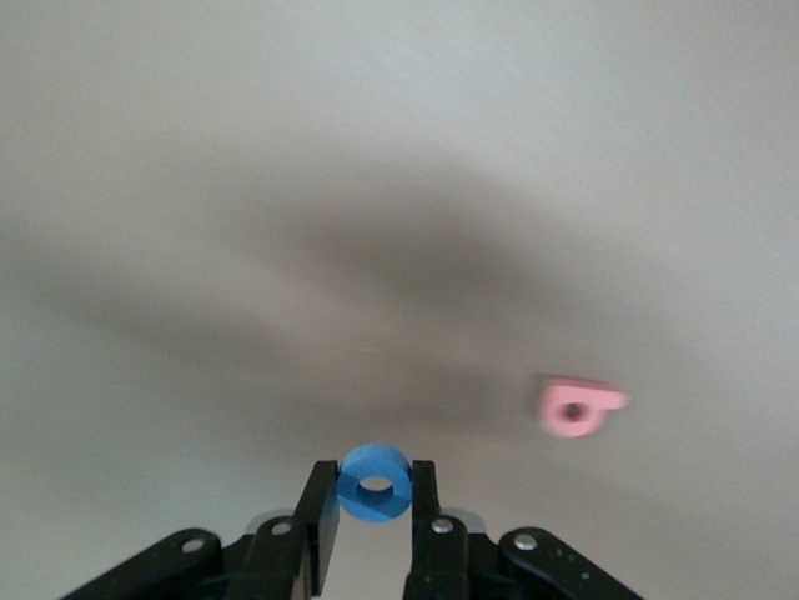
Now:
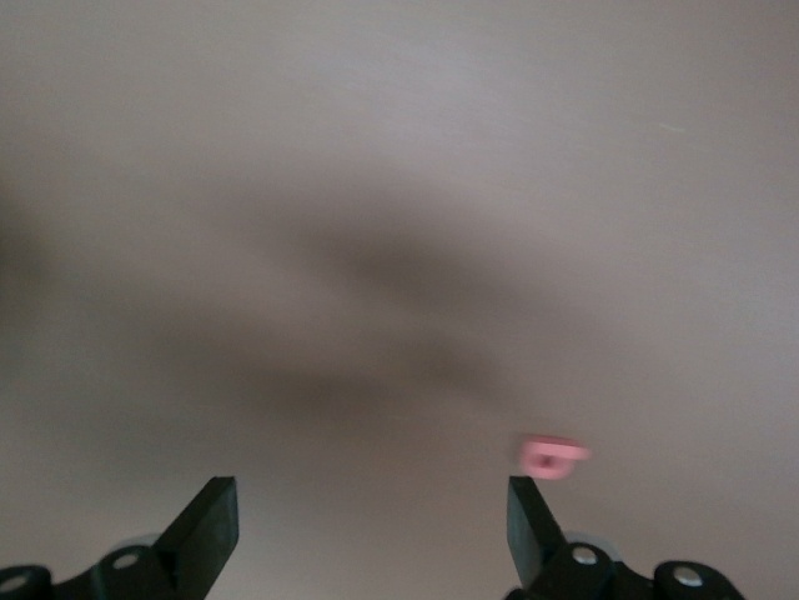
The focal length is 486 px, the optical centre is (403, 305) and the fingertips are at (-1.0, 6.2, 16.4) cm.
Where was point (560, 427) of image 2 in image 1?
[592, 367]
